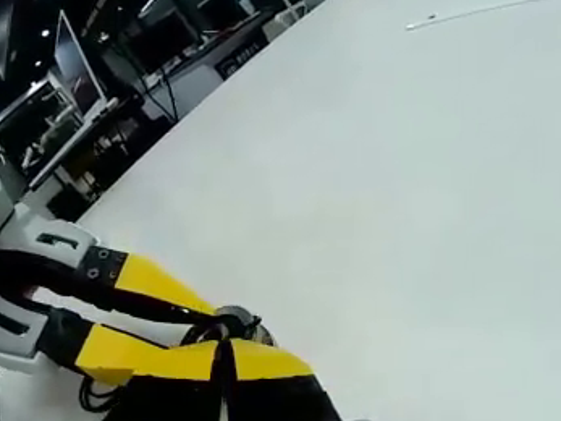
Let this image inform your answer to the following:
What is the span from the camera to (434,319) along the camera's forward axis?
0.371ft

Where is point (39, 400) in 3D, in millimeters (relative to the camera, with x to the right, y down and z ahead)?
(-167, 150, 179)

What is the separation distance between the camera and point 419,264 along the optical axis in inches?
5.32

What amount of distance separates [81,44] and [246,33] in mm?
1688

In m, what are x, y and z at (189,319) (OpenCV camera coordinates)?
(-0.039, 0.050, 0.144)

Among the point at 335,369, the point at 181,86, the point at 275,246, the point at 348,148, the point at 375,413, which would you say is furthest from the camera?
the point at 181,86

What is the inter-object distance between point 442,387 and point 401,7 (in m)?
0.526

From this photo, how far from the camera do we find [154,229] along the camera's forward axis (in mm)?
309

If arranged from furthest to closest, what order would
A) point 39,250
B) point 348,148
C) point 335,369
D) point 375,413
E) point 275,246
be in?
1. point 348,148
2. point 275,246
3. point 39,250
4. point 335,369
5. point 375,413

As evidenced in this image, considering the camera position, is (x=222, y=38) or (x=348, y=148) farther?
(x=222, y=38)

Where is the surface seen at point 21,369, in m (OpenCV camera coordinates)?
(-0.108, 0.075, 0.107)

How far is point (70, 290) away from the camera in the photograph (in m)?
0.146

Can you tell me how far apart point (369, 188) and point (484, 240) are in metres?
0.080

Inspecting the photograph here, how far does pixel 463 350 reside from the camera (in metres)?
0.097

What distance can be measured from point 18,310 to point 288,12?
2417 mm

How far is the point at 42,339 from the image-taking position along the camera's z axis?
0.112 metres

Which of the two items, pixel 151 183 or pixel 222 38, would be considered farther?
pixel 222 38

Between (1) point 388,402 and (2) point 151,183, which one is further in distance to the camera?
(2) point 151,183

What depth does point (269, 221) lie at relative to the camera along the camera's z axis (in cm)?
22.1

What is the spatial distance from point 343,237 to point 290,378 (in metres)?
0.099

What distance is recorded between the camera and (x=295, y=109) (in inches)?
13.85

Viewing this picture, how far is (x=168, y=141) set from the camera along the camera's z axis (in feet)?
1.879

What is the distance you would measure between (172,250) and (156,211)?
10.0 cm
